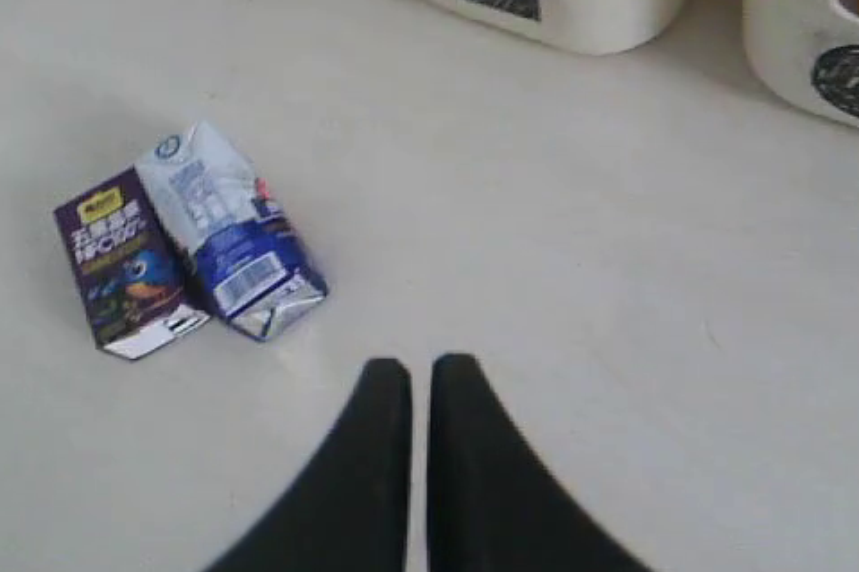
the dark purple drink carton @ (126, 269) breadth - 5 centimetres
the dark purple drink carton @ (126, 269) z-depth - 44 centimetres
